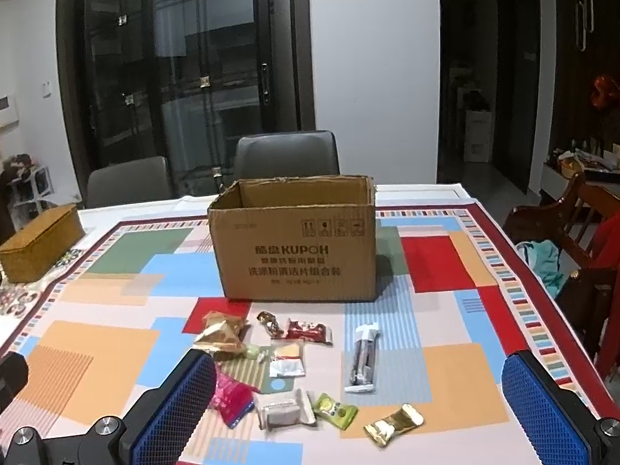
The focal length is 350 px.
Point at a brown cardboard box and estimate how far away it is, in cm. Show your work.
Pixel: (292, 239)
Edge pixels: (212, 240), (375, 238)
Apparent size = sqrt((375 - 212)^2 + (240 - 238)^2) = 163 px
True size: about 22.3 cm
Depth = focal length * true size / apparent size = 350 * 22.3 / 163 = 47.9 cm
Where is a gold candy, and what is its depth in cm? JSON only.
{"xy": [403, 421], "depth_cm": 32.1}
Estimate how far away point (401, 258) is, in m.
0.607
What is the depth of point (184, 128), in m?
1.640
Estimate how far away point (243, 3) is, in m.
1.321
